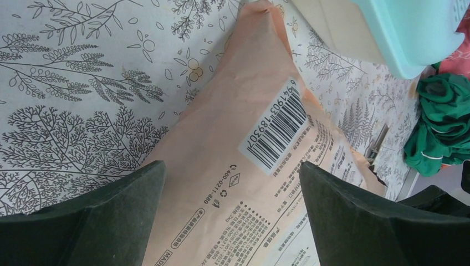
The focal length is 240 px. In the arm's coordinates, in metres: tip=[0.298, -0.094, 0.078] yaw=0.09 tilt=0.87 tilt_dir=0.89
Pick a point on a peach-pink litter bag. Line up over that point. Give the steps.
Peach-pink litter bag: pixel (253, 127)
Where the gripper would land: (222, 160)
Gap right in the picture ≈ 0.026 m
Gap up in the picture ≈ 0.018 m
Picture right, in the arm's axes = (cos(yaw), sin(yaw)) = (cos(0.09), sin(0.09)) = (0.996, 0.090)
Picture up, in the arm's axes = (-sin(yaw), cos(yaw)) = (-0.090, 0.996)
Move = gap right × picture right + gap up × picture up = 0.026 × (0.996, 0.090) + 0.018 × (-0.090, 0.996) = (0.024, 0.020) m
Goal = tip + move = (0.298, -0.094) + (0.024, 0.020) = (0.322, -0.074) m
Length of the move = √(0.024² + 0.020²) = 0.031 m
Already lined up (within 0.02 m)? 0.031 ≥ 0.02, so no
